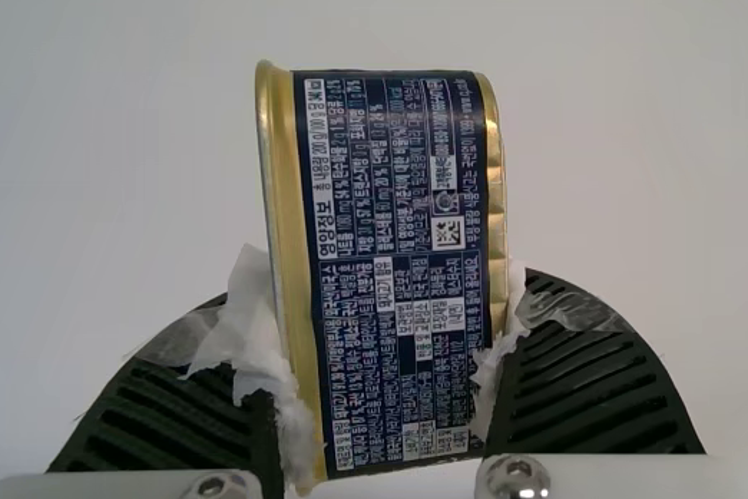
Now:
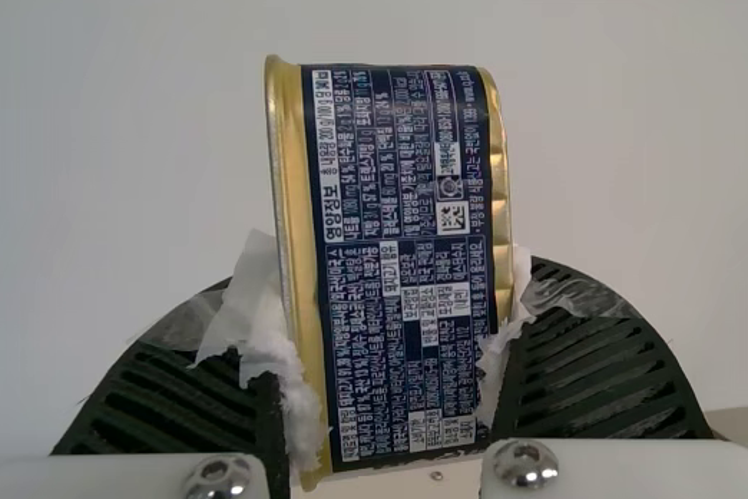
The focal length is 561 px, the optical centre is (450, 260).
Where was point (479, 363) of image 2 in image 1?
moved
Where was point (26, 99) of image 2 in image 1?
[64, 147]
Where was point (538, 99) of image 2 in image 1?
[523, 221]
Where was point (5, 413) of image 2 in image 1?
out of view
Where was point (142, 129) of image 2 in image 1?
[165, 193]
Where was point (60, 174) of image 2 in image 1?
[78, 219]
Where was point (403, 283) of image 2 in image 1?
moved
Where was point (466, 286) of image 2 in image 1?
moved
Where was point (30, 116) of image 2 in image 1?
[64, 163]
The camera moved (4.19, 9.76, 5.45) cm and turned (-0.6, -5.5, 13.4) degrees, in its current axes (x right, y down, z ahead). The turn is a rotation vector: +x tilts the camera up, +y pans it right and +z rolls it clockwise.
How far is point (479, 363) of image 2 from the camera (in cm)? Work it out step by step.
In image 1: it moved, so can't triangulate
Depth ~ 10.9 cm
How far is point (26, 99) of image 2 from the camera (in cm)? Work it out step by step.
In image 1: (64, 147)
Lens distortion: small
Without the rotation = (64, 147) rotated by (0.6, 5.5, -13.4) degrees = (123, 229)
Parallax in y = 229 - 99 = 130 px
Pixels from centre = 229 - 260 = -31 px
Depth = (focal length * move down - pixels from centre * move ahead) / parallax = (561 * 9.76 - (-31) * 5.45) / 130 = (5475.36 - (-168.95)) / 130 = 5644.31 / 130 = 43.4 cm
